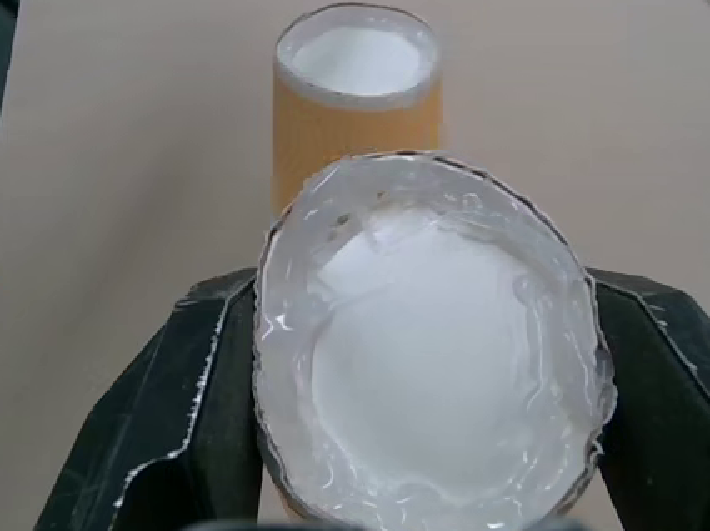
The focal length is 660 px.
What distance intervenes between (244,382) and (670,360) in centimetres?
4.9

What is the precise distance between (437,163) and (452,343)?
1.09 inches

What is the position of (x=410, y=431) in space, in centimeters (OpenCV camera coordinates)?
(0.7, 2.2, 8.5)

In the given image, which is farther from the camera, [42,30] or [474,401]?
[42,30]

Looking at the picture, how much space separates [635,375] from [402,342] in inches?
1.19

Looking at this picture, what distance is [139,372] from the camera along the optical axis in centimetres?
6.9

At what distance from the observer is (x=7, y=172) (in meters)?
0.287

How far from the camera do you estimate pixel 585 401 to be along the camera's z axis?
8.1 cm

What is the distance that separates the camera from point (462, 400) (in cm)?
8.6

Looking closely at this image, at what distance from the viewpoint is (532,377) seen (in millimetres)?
86

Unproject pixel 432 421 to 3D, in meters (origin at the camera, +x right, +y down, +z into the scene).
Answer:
(0.010, 0.020, 0.086)

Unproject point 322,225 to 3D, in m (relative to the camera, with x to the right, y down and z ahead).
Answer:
(-0.005, -0.006, 0.097)

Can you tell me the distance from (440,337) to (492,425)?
0.014m

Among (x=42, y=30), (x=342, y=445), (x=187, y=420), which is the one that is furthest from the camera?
(x=42, y=30)

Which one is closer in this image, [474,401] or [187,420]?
[187,420]

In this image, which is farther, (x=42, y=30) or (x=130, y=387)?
(x=42, y=30)

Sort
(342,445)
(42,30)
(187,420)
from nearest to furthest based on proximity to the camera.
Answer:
(187,420), (342,445), (42,30)

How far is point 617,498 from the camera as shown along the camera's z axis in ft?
0.260

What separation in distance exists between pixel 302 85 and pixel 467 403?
149 mm

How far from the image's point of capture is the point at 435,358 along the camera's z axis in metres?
0.089

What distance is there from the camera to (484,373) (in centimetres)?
8.7

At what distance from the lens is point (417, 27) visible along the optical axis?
0.226 meters
